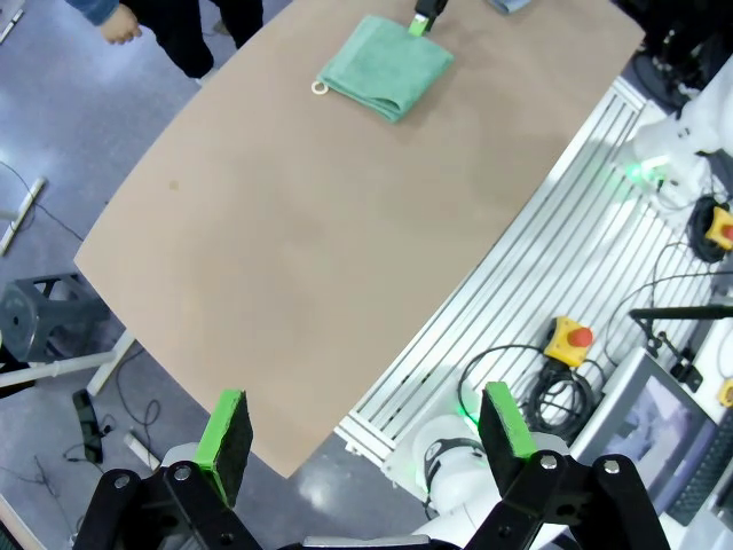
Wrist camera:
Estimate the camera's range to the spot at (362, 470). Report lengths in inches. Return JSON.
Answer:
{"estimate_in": 59.9}
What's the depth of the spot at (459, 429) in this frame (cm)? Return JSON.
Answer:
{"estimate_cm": 71.2}
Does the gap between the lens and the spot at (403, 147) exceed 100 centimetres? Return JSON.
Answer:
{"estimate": false}
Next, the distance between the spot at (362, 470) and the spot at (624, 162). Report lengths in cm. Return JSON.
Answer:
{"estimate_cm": 138.6}
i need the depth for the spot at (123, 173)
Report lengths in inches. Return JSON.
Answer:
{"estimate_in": 64.5}
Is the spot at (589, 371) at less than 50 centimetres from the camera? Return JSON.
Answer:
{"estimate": false}
